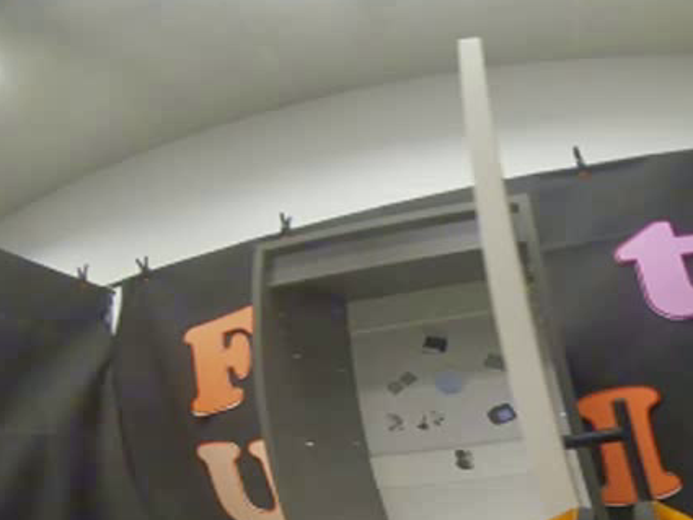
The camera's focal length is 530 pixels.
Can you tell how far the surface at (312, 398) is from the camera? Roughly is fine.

77 centimetres.

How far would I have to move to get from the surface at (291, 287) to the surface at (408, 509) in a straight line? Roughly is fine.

43 centimetres.

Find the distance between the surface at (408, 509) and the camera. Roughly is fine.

76 centimetres.

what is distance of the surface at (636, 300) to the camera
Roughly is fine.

99 centimetres.

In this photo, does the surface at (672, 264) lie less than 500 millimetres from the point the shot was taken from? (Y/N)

N.

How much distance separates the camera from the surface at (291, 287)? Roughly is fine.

82 centimetres.

